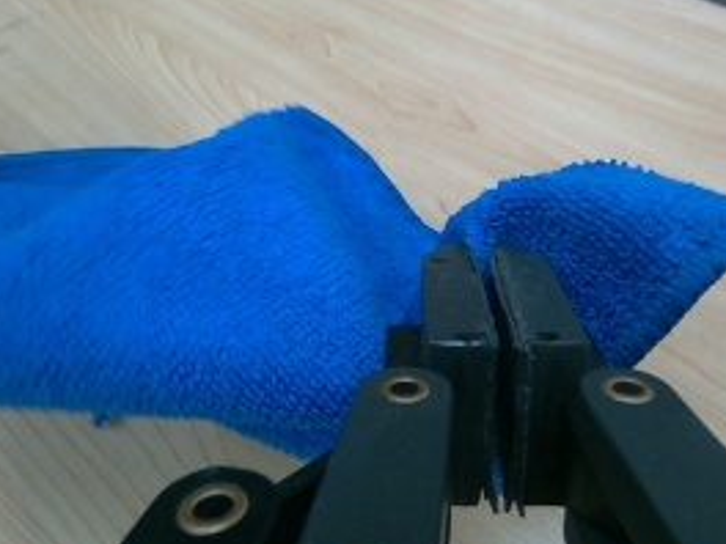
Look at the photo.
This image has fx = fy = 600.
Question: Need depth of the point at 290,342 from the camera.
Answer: 0.122 m from the camera.

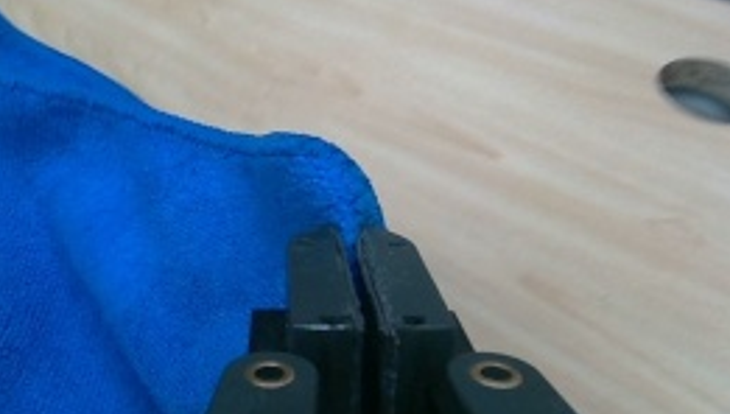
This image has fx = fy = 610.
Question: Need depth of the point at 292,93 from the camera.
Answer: 0.292 m from the camera.

